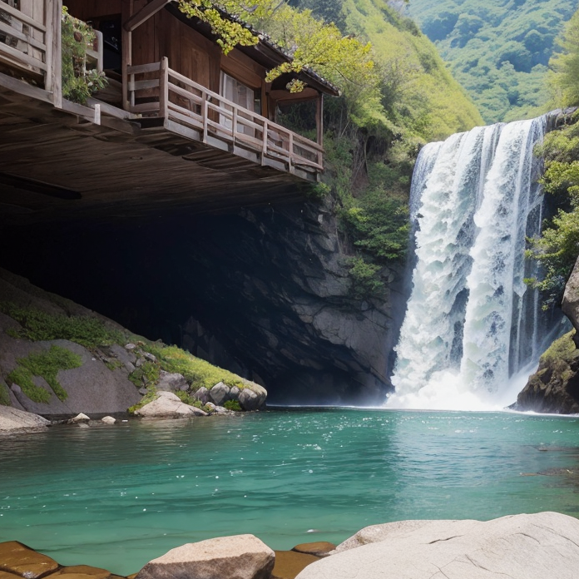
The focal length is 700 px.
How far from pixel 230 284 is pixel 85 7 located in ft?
43.7

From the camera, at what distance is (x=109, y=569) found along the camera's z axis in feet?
18.6

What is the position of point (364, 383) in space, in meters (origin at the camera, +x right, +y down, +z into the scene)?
(3.13, 3.87, 28.87)

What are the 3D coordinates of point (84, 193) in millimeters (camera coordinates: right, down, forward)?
(-6191, -2909, 21785)

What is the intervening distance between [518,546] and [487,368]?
20803 mm

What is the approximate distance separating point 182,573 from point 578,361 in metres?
18.2

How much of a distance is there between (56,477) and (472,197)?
2043cm

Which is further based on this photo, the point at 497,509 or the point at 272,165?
the point at 272,165

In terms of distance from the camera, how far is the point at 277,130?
2192cm

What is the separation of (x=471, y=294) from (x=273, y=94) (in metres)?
9.94

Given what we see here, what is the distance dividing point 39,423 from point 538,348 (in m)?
16.2

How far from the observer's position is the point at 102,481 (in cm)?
965

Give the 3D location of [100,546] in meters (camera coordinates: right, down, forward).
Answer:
(-1.69, 2.31, 6.38)

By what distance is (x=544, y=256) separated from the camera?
18915 millimetres

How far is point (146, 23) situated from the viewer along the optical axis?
18483mm

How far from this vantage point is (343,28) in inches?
1841

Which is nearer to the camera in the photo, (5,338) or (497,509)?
(497,509)

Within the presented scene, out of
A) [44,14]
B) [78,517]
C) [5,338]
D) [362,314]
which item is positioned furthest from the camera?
[362,314]

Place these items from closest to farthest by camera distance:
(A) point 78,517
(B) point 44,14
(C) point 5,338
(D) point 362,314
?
(A) point 78,517
(B) point 44,14
(C) point 5,338
(D) point 362,314

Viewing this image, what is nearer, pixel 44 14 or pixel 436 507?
pixel 436 507

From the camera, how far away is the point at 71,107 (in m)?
13.5

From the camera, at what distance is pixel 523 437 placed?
14.4 meters

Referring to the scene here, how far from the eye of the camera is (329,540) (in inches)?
259
